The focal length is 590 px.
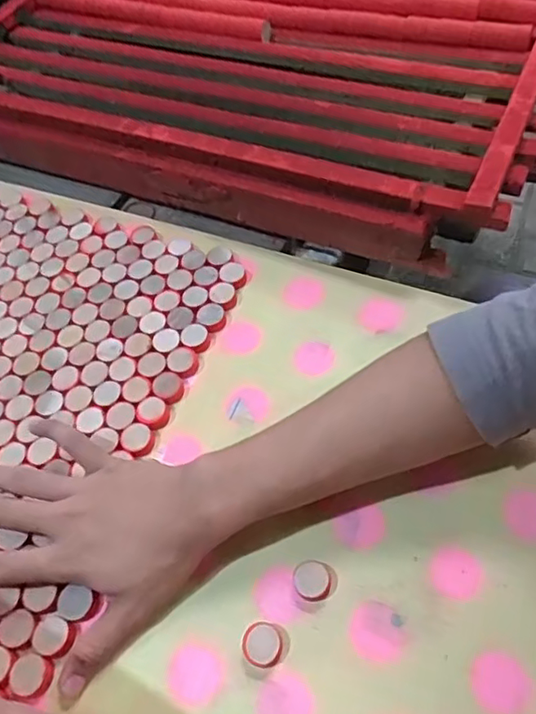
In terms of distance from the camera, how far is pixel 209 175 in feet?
1.677

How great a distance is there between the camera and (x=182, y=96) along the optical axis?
0.577 metres

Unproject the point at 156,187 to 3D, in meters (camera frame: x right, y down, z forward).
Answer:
(-0.103, -0.159, 0.552)

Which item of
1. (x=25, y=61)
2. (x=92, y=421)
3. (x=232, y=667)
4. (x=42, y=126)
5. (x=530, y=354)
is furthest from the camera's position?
(x=25, y=61)

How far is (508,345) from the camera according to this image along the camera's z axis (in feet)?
0.997

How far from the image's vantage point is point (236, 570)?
0.379 m

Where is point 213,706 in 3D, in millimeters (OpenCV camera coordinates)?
(-31, 201, 342)

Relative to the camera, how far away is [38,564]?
1.168 feet

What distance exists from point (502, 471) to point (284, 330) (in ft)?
0.641

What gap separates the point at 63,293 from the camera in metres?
0.514

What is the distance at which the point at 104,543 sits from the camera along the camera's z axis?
0.353 metres

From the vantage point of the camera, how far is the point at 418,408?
1.065 ft

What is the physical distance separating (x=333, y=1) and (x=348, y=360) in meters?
0.400

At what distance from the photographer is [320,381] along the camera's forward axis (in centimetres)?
44.9

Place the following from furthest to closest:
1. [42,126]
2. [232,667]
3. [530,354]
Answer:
1. [42,126]
2. [232,667]
3. [530,354]

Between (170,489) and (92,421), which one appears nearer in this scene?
(170,489)

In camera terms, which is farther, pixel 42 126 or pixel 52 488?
pixel 42 126

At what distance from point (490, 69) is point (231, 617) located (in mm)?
508

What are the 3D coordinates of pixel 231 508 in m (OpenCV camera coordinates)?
(-0.020, 0.088, 0.342)

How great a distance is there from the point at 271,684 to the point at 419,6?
1.985 feet

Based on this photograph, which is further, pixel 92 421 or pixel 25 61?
pixel 25 61

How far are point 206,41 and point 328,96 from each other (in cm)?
16.8

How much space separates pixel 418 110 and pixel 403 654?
1.416ft
